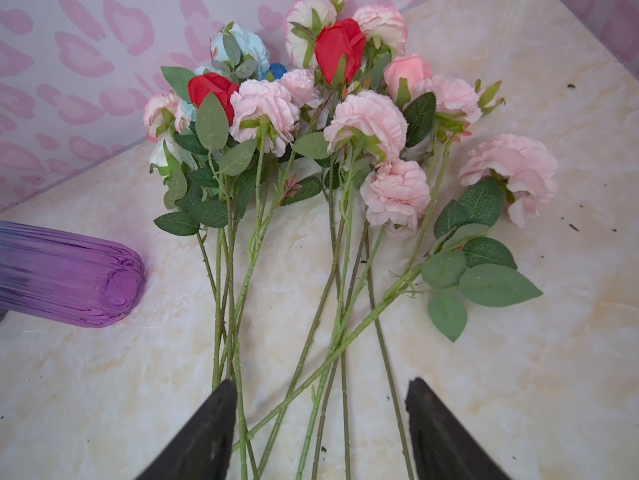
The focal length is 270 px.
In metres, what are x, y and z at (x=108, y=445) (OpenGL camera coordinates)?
(-0.245, -0.222, -0.308)

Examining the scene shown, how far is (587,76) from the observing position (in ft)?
0.920

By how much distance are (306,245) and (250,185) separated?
0.089 m

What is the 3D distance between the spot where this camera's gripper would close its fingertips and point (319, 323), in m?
0.189

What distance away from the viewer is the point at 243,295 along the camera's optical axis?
284mm

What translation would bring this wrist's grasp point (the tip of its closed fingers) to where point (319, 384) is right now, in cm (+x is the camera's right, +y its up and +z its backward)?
(0.1, -7.1, -14.9)

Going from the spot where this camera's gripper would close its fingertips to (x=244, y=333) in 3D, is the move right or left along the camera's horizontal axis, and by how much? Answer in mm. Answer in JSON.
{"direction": "left", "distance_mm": 84}

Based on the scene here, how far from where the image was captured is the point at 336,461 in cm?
23.6

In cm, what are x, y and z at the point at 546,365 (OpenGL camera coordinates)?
(18.3, -9.4, -21.4)

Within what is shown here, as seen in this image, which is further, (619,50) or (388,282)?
(619,50)

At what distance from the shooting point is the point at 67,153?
1.687ft

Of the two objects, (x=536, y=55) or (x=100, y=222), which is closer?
(x=536, y=55)

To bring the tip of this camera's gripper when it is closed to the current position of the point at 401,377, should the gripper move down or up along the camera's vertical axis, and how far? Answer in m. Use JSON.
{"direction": "down", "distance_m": 0.066}

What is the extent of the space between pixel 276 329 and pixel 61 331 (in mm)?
347

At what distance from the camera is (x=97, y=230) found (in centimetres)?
44.2

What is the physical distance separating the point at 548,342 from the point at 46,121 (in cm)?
74.5

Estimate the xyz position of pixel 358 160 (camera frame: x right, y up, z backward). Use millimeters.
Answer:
(38, 72, -261)

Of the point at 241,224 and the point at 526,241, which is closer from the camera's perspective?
the point at 526,241

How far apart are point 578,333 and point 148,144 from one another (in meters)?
0.619

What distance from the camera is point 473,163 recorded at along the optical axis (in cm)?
24.6

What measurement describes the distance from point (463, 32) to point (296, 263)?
35.3 centimetres

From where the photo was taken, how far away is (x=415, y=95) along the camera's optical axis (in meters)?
0.273

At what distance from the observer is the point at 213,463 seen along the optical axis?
0.076m

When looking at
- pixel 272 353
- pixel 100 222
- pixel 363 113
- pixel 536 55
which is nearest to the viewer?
pixel 363 113

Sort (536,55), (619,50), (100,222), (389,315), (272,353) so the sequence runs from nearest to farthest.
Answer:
1. (389,315)
2. (272,353)
3. (536,55)
4. (619,50)
5. (100,222)

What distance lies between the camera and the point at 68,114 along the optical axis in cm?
45.5

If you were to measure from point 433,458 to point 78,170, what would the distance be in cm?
73.6
